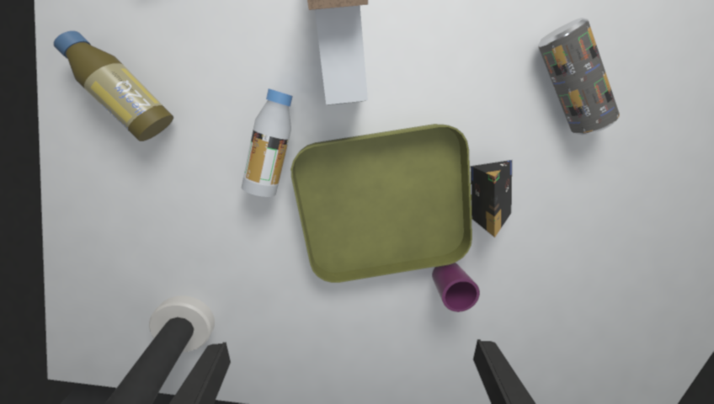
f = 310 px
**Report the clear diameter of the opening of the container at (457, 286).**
4.6 cm.

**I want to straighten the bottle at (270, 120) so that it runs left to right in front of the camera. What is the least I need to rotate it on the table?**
73 deg.

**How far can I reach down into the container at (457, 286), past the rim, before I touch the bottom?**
5.7 cm.

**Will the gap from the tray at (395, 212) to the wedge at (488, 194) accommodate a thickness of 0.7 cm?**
Yes.

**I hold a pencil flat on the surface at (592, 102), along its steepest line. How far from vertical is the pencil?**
66 deg.

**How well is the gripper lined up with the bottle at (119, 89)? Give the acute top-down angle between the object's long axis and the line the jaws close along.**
51 deg.

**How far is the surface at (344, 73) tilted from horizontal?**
0 deg.

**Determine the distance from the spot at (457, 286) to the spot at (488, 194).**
16.8 cm.

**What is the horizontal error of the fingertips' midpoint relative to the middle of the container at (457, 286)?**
24.1 cm.

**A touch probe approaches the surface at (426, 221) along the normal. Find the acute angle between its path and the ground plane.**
90 deg.

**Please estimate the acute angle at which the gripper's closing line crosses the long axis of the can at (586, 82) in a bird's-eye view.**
58 deg.

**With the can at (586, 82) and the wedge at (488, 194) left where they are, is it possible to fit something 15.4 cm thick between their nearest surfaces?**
No.

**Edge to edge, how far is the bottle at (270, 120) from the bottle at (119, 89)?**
9.7 cm.

